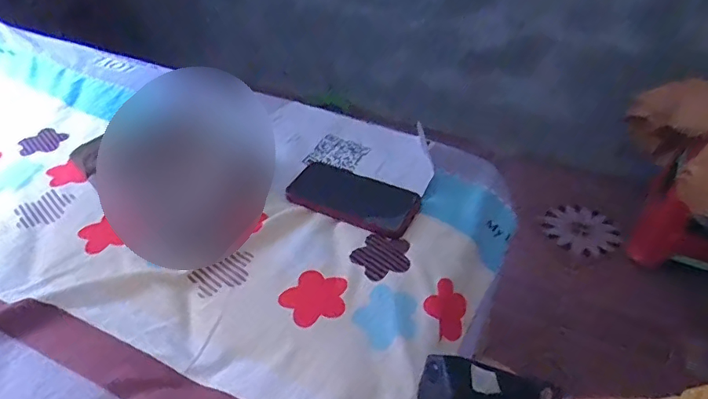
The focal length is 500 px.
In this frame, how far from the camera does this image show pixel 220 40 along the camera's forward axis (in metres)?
1.615

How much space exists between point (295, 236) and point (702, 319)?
0.802m

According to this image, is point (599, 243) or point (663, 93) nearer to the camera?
point (663, 93)

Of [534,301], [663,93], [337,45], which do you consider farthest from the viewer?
[337,45]

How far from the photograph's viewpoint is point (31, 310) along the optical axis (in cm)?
49.7

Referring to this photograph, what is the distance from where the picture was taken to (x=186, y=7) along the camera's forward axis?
160.1 cm

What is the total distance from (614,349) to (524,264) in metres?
0.236

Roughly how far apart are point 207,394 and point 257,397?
45mm

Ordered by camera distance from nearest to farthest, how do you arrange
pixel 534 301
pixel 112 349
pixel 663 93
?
1. pixel 112 349
2. pixel 663 93
3. pixel 534 301

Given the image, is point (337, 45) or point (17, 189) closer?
point (17, 189)

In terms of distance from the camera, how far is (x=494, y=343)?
1.017 m

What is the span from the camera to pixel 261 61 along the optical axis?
1.551 metres

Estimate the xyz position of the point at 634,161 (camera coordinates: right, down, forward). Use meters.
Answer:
(0.652, -0.088, 1.157)

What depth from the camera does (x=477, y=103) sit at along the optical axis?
4.565 feet

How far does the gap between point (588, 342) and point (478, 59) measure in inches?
27.14

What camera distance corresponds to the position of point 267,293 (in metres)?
0.522

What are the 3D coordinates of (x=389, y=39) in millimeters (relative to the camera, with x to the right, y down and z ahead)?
(97, -433, 1350)

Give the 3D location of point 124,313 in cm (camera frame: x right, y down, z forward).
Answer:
(-23.0, 11.4, 49.8)

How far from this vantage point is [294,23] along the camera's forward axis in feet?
4.592

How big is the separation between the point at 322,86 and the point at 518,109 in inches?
22.53

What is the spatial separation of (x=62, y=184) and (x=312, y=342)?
0.408 meters

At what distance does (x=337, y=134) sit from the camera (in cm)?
70.4

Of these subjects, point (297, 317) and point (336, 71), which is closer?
point (297, 317)
